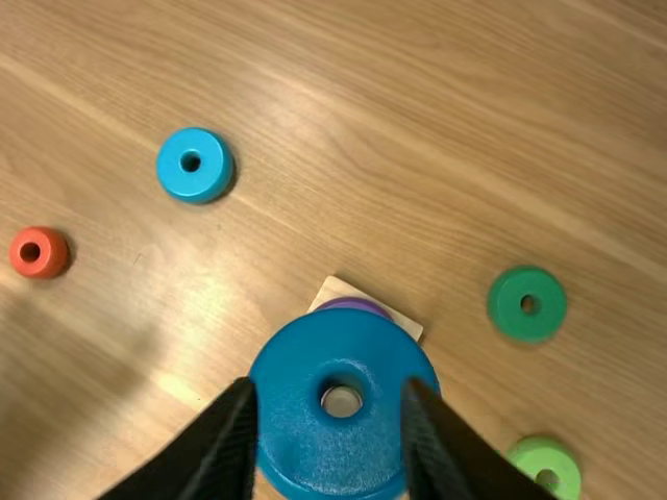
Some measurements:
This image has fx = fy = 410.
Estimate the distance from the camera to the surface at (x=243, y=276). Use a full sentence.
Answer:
In this image, the depth of the surface at (x=243, y=276) is roughly 338 mm.
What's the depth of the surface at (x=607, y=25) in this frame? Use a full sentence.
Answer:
The camera sees the surface at (x=607, y=25) at a depth of 336 mm.
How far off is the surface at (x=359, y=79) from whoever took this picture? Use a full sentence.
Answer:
Relative to the camera, the surface at (x=359, y=79) sits at a depth of 346 mm.
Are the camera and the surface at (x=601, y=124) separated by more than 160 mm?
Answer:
yes
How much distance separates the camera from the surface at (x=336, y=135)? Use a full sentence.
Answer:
The distance between the lens and the surface at (x=336, y=135) is 343 mm.
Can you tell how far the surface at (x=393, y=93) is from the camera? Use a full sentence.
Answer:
From where the picture was taken, the surface at (x=393, y=93) is about 343 mm away.
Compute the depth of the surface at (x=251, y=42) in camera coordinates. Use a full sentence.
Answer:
The distance between the camera and the surface at (x=251, y=42) comes out to 355 mm.
